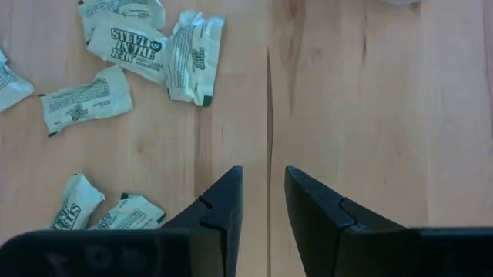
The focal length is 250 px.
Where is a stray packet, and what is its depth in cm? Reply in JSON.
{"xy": [96, 100], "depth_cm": 15.3}
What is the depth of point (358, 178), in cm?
13.9
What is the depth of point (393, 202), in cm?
13.6
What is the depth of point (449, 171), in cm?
13.4
